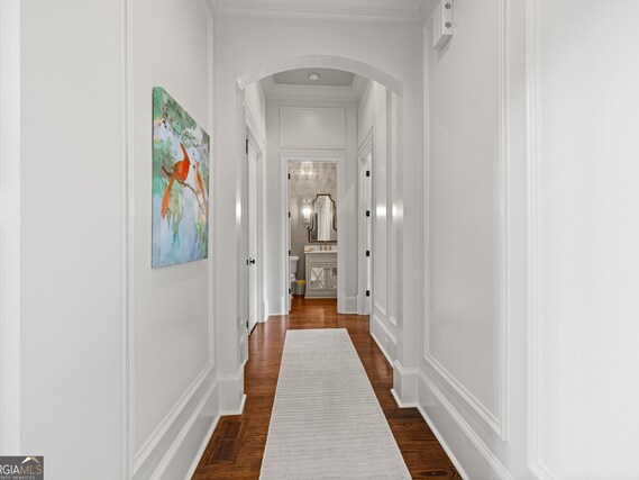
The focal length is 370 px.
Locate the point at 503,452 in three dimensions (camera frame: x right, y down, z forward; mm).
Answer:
(741, 852, 1455)

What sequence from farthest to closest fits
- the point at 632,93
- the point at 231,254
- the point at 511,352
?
the point at 231,254, the point at 511,352, the point at 632,93

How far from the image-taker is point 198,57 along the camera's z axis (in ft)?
6.94

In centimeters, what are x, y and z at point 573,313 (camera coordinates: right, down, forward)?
(77, 22, 110)

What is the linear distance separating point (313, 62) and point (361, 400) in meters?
2.43

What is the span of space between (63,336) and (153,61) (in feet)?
3.53

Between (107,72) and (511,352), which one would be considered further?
(511,352)

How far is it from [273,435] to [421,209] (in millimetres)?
1689

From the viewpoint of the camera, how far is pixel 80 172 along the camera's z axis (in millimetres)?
1074

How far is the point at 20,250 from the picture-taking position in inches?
34.6

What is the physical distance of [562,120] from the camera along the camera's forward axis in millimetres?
1139

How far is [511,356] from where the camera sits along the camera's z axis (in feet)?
4.57

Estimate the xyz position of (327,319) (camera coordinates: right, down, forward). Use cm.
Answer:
(11, 108, 499)

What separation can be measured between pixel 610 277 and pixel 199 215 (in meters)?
1.77

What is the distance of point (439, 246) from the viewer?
2163 millimetres

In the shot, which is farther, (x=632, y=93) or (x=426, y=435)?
(x=426, y=435)

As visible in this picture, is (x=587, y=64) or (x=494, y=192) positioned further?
(x=494, y=192)

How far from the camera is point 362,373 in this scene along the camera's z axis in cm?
310

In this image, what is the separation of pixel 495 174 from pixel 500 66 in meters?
0.43

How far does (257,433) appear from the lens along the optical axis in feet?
7.31

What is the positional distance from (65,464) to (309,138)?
15.4 feet

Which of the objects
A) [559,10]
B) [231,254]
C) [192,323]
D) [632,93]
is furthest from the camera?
[231,254]

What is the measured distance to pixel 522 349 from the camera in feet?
4.37
